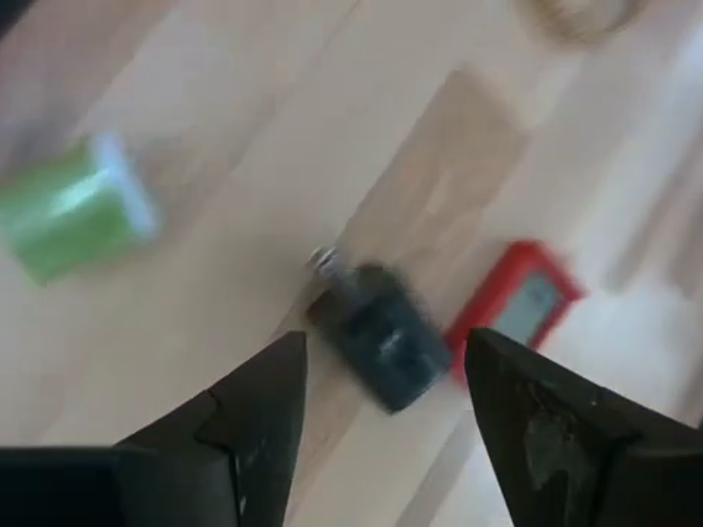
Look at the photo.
In top-left-origin pixel coordinates, would checking whether the y of the green plug exceeds the y of the black charger return true?

no

Which way should a virtual pan shift the view, left or right, so that the green plug drifts toward the centre?

left

Measuring how far the green plug is from the black charger, with the tape's end hooked on the green plug, which way does the tape run across the photo: right or left?

right

Hit the flat red case at (x=514, y=300) from its left side, as seen in the image: would it move toward the picture's middle?

no

Turn the image upside down: which of the black charger or the green plug would now appear lower?

the green plug

